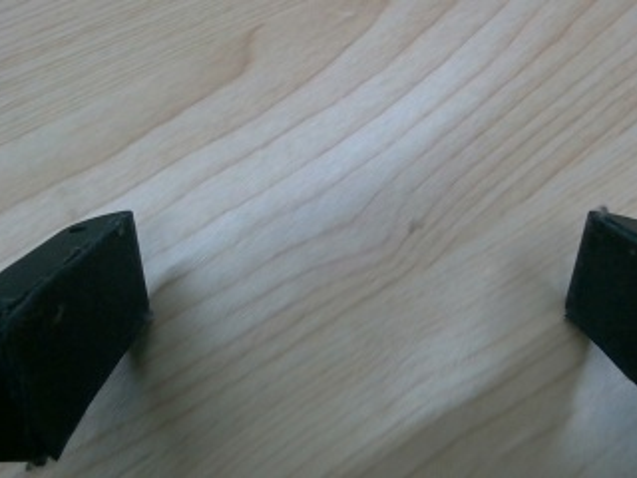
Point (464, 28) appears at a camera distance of 5.0 inches.
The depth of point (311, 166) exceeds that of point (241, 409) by 0.8 inches.
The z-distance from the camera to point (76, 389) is 2.5 inches.
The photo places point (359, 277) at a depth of 3.9 inches.
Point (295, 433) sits 3.4 inches from the camera.
